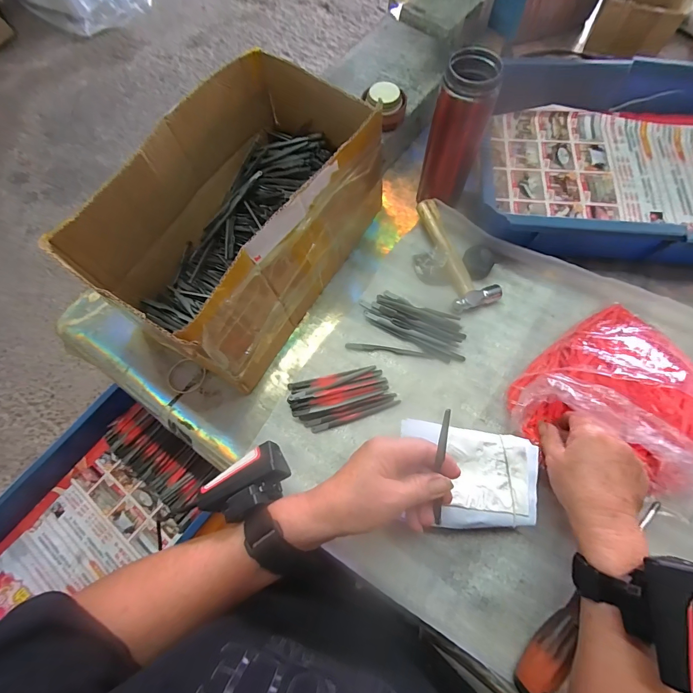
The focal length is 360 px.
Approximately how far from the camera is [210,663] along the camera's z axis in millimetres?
205

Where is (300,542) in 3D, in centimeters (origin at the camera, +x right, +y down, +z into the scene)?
(-3.4, 14.4, 26.3)

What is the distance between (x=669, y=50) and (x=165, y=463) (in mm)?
1178

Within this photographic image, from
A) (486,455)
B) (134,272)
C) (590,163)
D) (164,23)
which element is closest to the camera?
(486,455)

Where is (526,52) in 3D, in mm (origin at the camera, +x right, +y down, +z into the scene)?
(311, -508, 617)

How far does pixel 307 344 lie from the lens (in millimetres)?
435

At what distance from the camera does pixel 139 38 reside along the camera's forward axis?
4.638ft

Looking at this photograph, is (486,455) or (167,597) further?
(486,455)

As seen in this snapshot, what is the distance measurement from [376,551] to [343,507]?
125mm

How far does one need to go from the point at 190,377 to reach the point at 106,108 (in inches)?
56.73

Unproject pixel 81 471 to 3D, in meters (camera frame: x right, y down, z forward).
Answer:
(-0.480, 0.227, 0.647)

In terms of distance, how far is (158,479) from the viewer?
0.630 m

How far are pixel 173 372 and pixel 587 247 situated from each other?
545 mm

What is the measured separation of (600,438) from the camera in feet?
1.000

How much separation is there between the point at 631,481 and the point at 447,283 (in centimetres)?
26.6

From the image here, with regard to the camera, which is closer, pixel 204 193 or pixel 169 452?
pixel 204 193

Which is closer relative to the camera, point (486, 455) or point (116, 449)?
point (486, 455)

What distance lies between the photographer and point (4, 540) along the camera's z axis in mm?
605

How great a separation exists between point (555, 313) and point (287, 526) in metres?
0.389

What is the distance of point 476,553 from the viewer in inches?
14.06

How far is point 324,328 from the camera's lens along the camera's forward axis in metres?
0.438

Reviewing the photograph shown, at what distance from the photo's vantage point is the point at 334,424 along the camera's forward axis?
39.8cm

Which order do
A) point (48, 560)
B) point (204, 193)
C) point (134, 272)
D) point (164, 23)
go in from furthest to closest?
point (164, 23)
point (48, 560)
point (204, 193)
point (134, 272)
